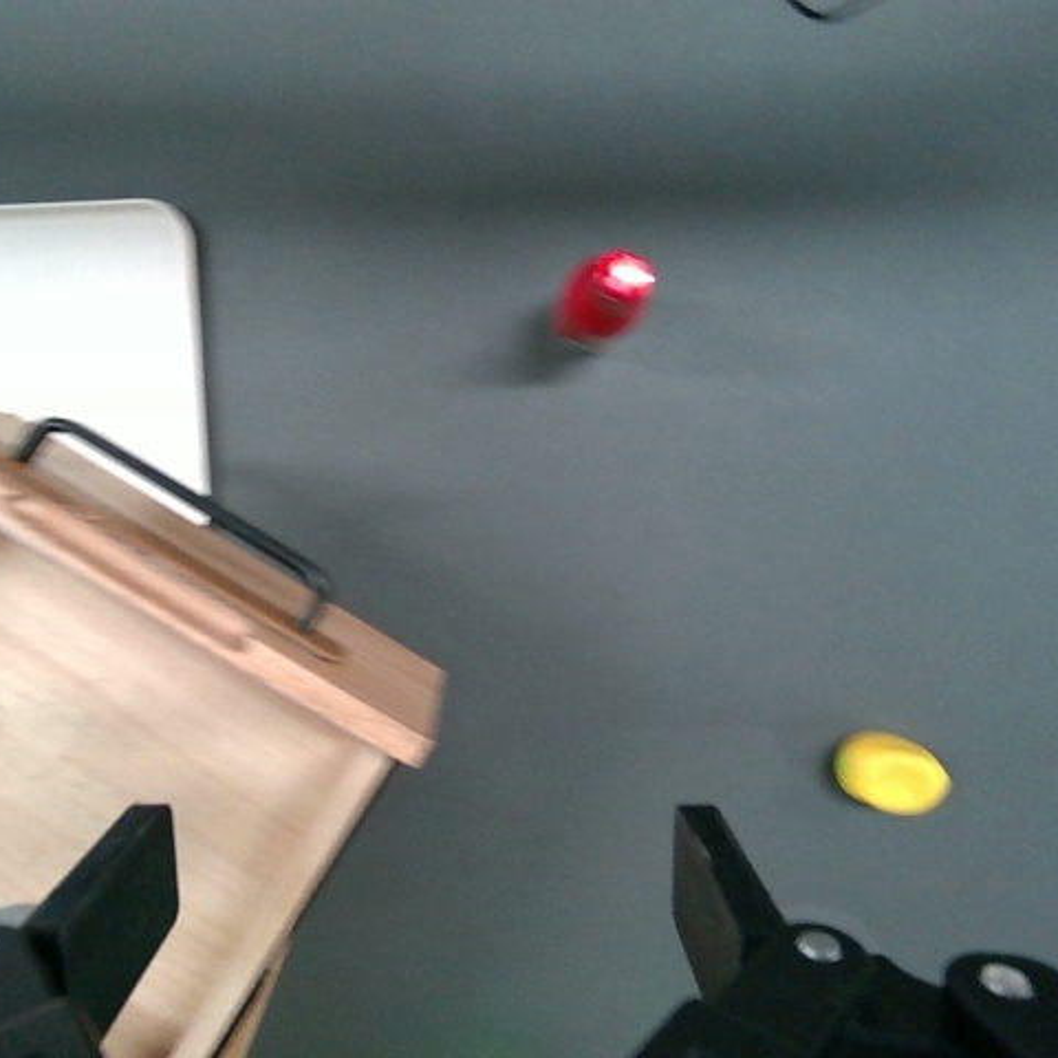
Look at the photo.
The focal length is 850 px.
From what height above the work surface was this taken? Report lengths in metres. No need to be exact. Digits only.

0.67

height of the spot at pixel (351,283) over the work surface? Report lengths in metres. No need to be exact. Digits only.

0.00

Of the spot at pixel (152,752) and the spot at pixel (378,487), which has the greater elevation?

spot at pixel (152,752)

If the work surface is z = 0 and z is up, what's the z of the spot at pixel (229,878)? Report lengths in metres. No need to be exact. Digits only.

0.21

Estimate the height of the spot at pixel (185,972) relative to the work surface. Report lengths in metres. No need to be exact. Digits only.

0.22

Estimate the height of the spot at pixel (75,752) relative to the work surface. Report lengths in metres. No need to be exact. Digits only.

0.21

